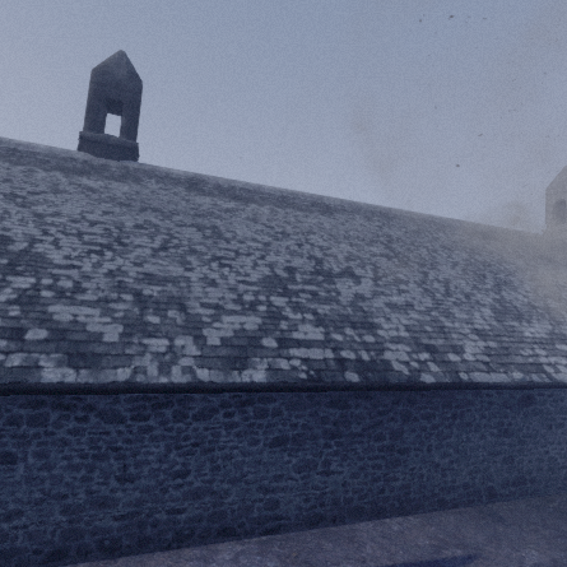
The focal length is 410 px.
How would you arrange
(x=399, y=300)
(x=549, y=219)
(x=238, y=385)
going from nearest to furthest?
(x=238, y=385) → (x=399, y=300) → (x=549, y=219)

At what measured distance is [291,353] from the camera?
905cm

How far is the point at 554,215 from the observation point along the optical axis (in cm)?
2188

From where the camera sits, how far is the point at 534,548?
8.39 m

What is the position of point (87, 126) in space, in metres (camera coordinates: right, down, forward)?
(-6.53, -5.24, 13.31)

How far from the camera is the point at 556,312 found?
14.4 m

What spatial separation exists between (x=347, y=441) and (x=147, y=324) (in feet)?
16.1

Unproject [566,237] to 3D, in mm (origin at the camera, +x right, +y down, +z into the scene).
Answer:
(14826, -2446, 21123)

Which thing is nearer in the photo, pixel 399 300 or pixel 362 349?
pixel 362 349

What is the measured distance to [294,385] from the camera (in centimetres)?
839

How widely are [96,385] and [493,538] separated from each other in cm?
842

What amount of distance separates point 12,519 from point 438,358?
923 cm

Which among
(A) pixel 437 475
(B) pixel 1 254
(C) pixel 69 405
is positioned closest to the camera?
(C) pixel 69 405

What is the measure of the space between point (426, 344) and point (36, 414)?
8.72 meters

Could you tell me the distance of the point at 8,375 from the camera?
22.1ft

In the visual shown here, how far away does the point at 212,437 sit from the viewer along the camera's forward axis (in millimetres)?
7952

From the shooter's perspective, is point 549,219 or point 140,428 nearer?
point 140,428

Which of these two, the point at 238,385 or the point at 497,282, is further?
the point at 497,282

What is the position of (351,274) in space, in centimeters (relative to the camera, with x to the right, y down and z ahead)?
(206, -30, 1240)

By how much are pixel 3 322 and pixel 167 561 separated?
506cm

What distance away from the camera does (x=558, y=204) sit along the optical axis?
867 inches

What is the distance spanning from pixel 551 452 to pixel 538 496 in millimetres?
1160

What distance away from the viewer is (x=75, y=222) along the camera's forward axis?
34.5ft
